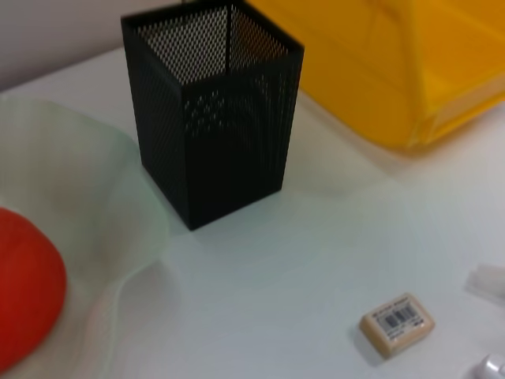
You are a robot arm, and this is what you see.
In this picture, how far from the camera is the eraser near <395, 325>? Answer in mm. About 258mm from the camera.
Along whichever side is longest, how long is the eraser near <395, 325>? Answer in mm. It's 36mm long.
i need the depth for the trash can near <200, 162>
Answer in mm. Somewhere near 268mm.
